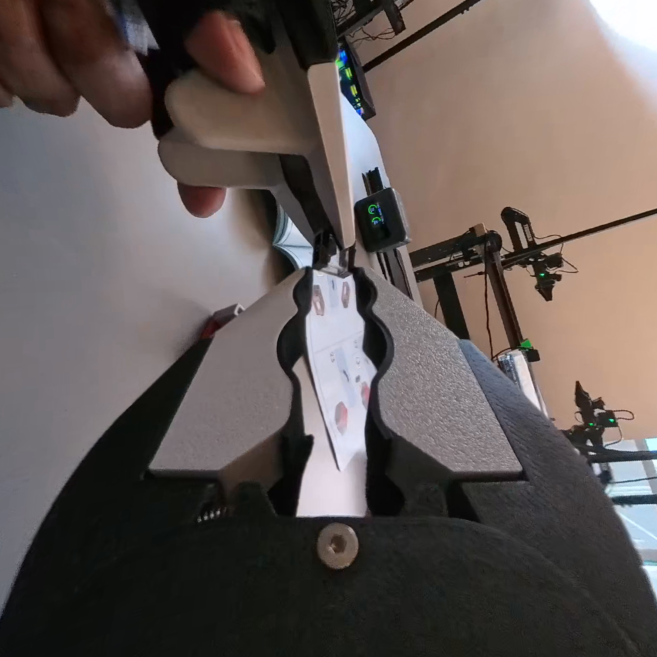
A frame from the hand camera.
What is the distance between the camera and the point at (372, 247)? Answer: around 47 cm
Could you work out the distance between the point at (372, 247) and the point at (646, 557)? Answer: around 310 cm
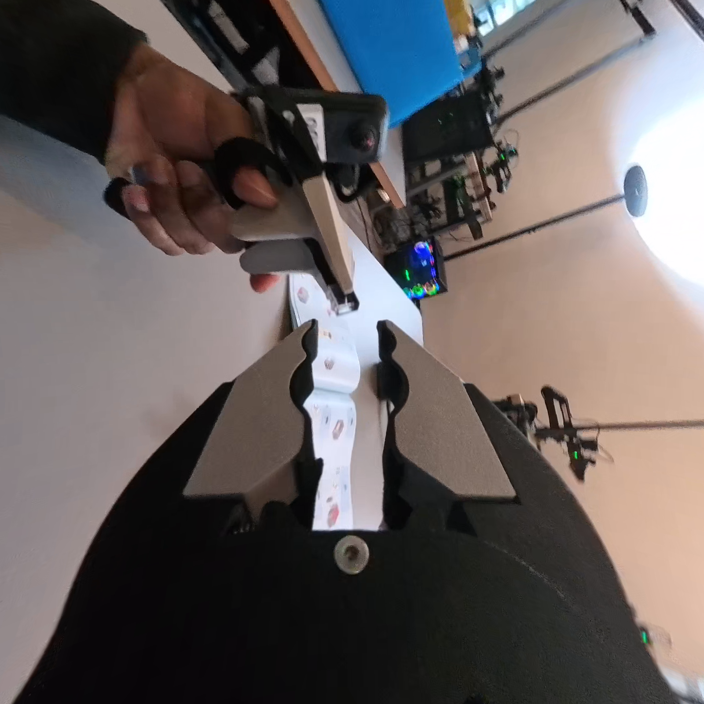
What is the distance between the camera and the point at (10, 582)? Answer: around 15 cm
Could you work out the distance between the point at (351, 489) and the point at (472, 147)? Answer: around 131 cm
